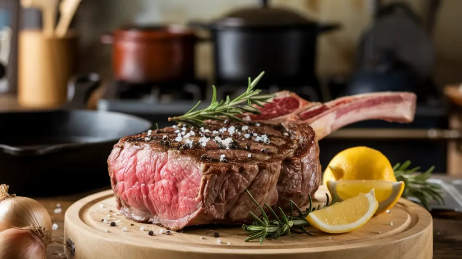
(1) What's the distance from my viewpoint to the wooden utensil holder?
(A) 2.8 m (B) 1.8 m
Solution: (B) 1.8 m
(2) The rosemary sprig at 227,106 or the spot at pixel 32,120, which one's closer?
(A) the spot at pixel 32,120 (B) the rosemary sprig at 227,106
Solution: (B) the rosemary sprig at 227,106
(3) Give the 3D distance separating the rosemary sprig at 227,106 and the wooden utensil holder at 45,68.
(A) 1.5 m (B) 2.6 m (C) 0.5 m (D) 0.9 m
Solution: (D) 0.9 m
